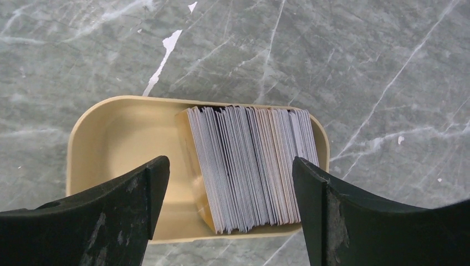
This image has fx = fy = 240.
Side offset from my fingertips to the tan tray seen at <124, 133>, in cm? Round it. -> Roughly 9 centimetres to the left for the tan tray seen at <124, 133>.
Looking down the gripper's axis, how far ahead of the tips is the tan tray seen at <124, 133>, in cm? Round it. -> The tan tray seen at <124, 133> is 4 centimetres ahead.
